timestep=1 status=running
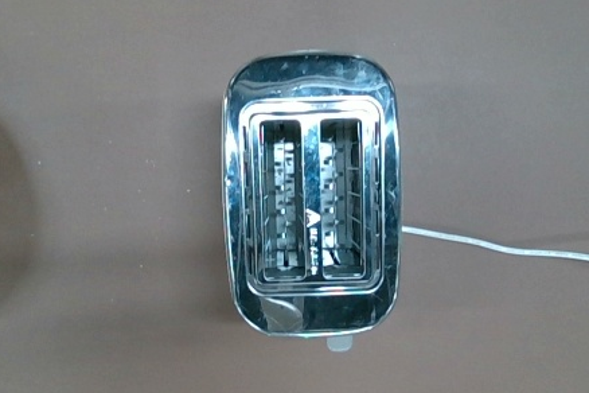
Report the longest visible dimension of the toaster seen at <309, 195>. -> about 241 mm
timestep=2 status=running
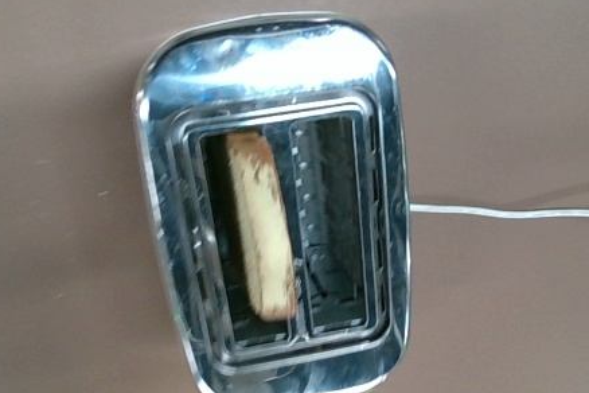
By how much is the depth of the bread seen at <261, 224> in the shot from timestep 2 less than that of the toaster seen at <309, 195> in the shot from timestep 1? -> 166 mm
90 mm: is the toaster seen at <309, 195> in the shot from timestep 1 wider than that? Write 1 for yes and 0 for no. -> 1
